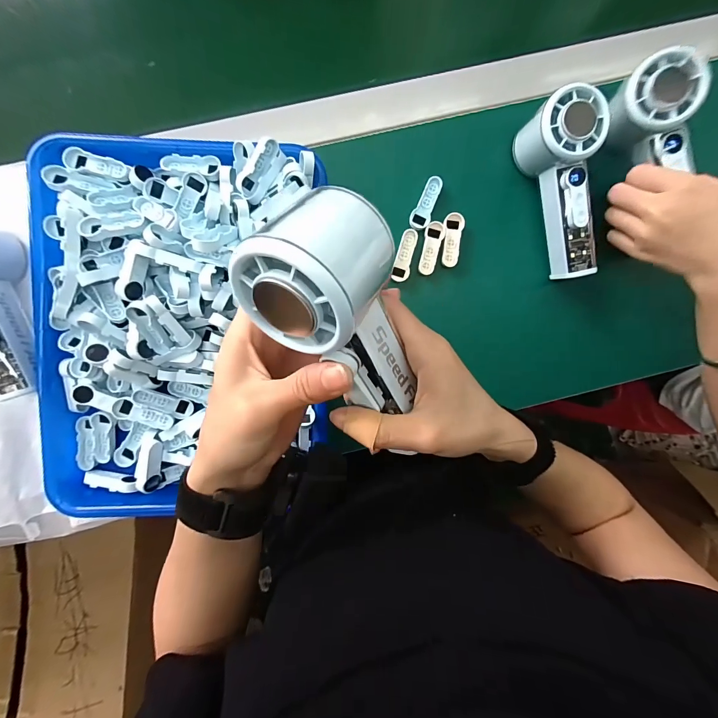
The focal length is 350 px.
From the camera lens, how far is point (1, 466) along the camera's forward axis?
0.33 meters

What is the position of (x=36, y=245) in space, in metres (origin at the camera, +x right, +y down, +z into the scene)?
(-0.271, -0.096, 0.300)

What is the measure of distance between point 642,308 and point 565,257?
0.443ft

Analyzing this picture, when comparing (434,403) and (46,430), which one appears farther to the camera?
(46,430)

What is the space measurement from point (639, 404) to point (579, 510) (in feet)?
1.99

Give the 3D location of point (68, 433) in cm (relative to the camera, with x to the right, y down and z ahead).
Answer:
(-26.5, 6.8, 32.9)

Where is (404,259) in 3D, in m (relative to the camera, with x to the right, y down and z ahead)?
(0.045, -0.097, 0.332)

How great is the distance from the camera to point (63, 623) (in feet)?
1.88

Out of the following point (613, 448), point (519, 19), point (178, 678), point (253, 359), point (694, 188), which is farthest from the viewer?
point (613, 448)

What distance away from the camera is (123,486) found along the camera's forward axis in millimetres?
328

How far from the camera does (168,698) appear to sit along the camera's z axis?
219 millimetres

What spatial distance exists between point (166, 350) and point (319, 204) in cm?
22.3

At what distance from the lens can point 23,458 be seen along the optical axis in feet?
1.11

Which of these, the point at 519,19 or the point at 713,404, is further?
the point at 519,19

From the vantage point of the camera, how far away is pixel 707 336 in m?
0.29

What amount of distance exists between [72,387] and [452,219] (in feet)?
1.25

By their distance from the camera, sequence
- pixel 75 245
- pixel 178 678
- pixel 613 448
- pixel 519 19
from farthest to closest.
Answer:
pixel 613 448, pixel 519 19, pixel 75 245, pixel 178 678

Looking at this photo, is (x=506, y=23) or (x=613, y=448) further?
(x=613, y=448)

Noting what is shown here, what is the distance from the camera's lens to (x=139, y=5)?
1.328 feet

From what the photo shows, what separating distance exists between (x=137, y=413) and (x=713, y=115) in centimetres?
66.9

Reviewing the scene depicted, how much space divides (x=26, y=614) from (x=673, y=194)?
3.295 feet

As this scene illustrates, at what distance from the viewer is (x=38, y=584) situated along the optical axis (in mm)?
576

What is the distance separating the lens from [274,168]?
0.29m
